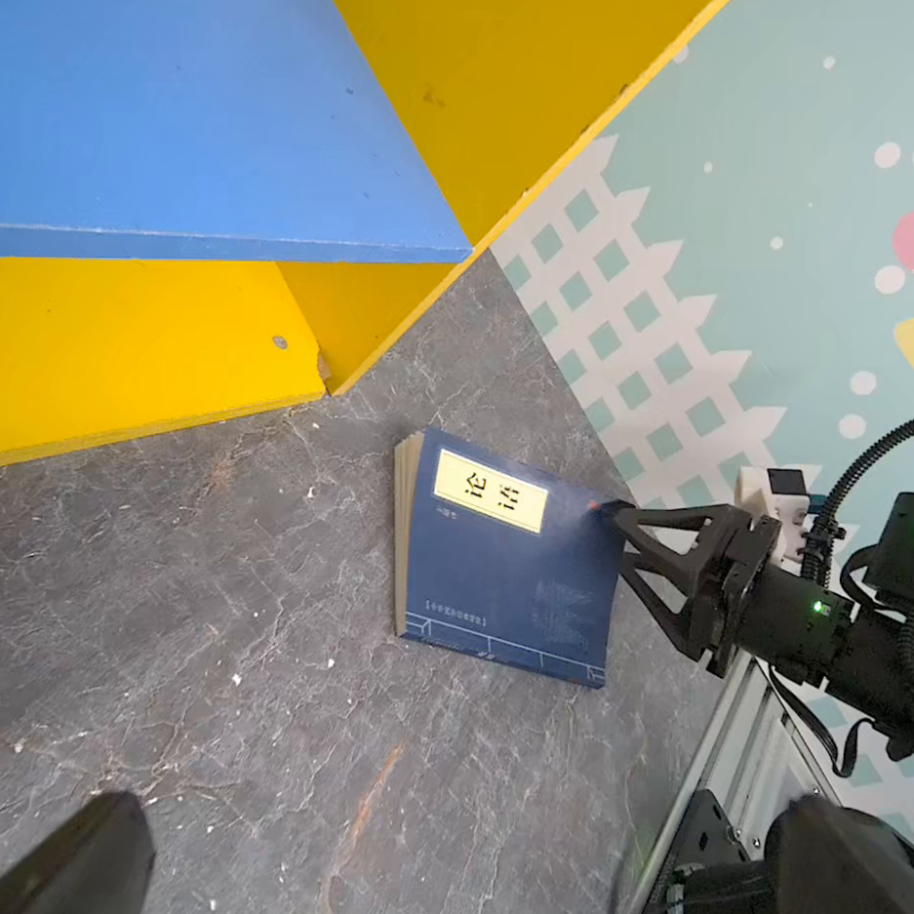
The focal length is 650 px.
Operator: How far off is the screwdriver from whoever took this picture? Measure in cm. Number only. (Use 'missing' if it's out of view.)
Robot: missing
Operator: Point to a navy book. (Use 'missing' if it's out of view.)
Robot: (502, 565)
